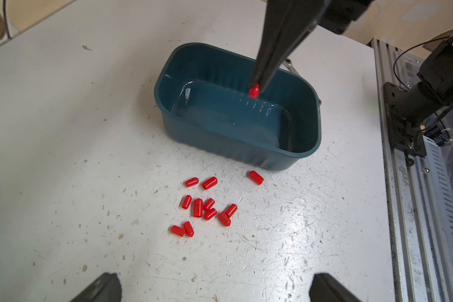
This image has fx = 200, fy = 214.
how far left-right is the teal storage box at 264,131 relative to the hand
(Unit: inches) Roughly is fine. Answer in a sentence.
The arm's lateral step to align the jaws with the teal storage box at 264,131 is 3 in right.

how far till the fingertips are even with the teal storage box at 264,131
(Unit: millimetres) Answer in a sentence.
The forward distance from the fingertips along the gripper's pointing direction to the teal storage box at 264,131 is 285 mm.

